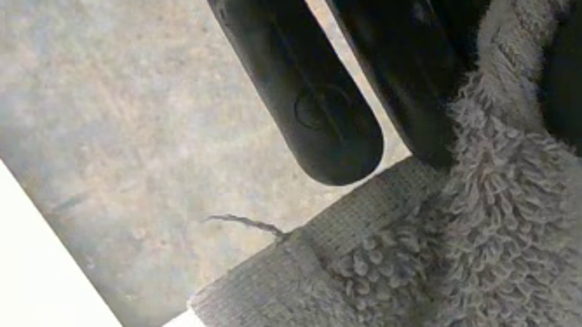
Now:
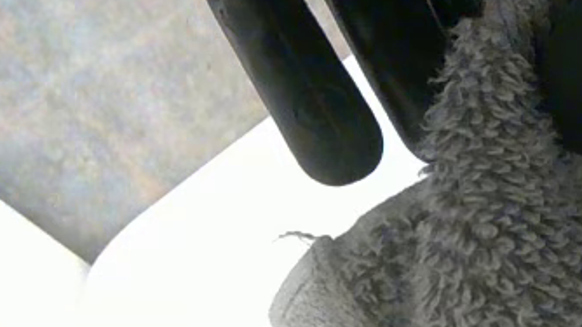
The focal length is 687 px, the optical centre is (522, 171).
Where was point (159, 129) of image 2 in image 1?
[236, 226]
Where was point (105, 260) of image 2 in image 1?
out of view
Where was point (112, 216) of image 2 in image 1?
[171, 302]
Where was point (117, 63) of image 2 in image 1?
[215, 159]
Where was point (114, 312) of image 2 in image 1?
out of view
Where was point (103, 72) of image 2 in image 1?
[201, 165]
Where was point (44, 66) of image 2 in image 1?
[153, 152]
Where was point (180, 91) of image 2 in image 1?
[263, 194]
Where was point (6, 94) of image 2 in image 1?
[113, 171]
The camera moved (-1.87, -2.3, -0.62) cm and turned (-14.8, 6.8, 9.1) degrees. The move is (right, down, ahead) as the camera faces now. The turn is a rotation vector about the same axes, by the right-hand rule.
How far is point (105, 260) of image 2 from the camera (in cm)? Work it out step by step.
Same point in image 1: out of view, so can't triangulate
Depth by eye ≈ 59.5 cm
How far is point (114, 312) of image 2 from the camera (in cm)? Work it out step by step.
Same point in image 1: out of view, so can't triangulate
Depth by eye ≈ 52.3 cm
